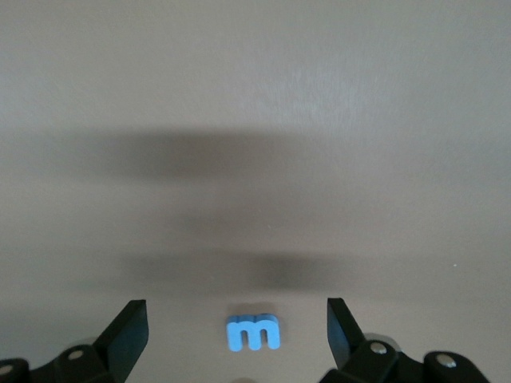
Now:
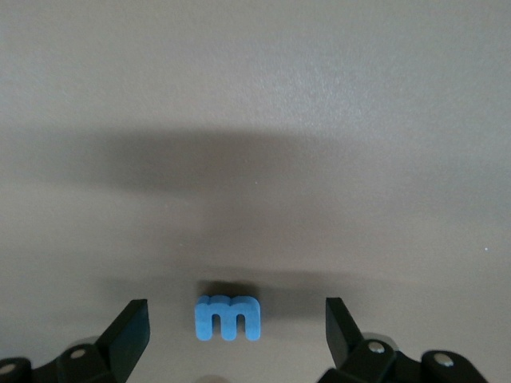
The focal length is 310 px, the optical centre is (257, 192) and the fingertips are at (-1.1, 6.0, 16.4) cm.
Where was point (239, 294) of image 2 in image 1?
[261, 313]
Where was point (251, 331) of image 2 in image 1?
[273, 342]
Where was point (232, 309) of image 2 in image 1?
[256, 325]
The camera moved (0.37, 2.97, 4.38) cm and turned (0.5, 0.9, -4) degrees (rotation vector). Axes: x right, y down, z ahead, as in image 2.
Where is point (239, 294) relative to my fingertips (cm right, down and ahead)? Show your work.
In image 1: (261, 313)
Lens distortion: small
Without the rotation = (261, 313) rotated by (-0.5, -0.9, 4) degrees = (248, 316)
Shift in y = 316 - 294 = 22 px
Pixels from centre = 316 - 192 = 124 px
Depth = (focal length · move down - pixels from centre · move ahead) / shift = (310 · 2.97 - 124 · 4.38) / 22 = (920.7 - 543.12) / 22 = 377.58 / 22 = 17.2 cm
Right of the camera = (x - centre x) · depth / focal length = (239 - 257) · 17.2 / 310 = -1.0 cm
Down from the camera = (y - centre y) · depth / focal length = (294 - 192) · 17.2 / 310 = 5.7 cm
From the fingertips = (right, down, depth) - fingertips = (-1.0, 5.7, 17.2) - (-1.1, 6.0, 16.4) = (0.1, -0.3, 0.8) cm
Would the fingertips close on that exact spot? maybe
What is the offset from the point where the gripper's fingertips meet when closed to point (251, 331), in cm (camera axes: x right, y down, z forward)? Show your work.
In image 1: (273, 342)
Lens distortion: small
Without the rotation = (273, 342) rotated by (-0.5, -0.9, 4) degrees = (258, 346)
Shift in y = 346 - 331 = 15 px
Pixels from centre = 346 - 192 = 154 px
Depth = (focal length · move down - pixels from centre · move ahead) / shift = (310 · 2.97 - 154 · 4.38) / 15 = (920.7 - 674.52) / 15 = 246.18 / 15 = 16.4 cm
Right of the camera = (x - centre x) · depth / focal length = (251 - 257) · 16.4 / 310 = -0.3 cm
Down from the camera = (y - centre y) · depth / focal length = (331 - 192) · 16.4 / 310 = 7.4 cm
From the fingertips = (right, down, depth) - fingertips = (-0.3, 7.4, 16.4) - (-1.1, 6.0, 16.4) = (0.8, 1.4, 0.0) cm
Would the fingertips close on that exact spot? maybe
